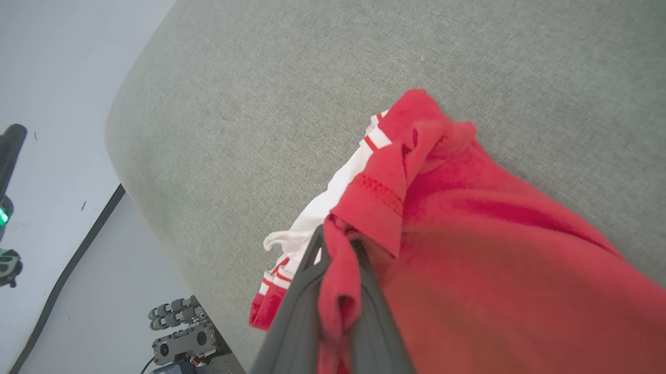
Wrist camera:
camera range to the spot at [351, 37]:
22 centimetres.
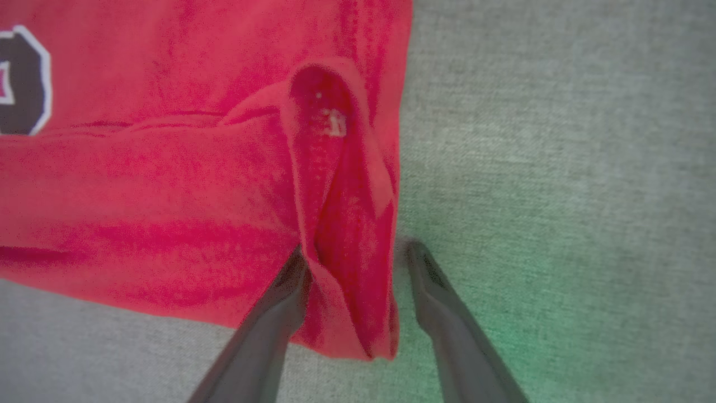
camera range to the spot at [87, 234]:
11 centimetres.
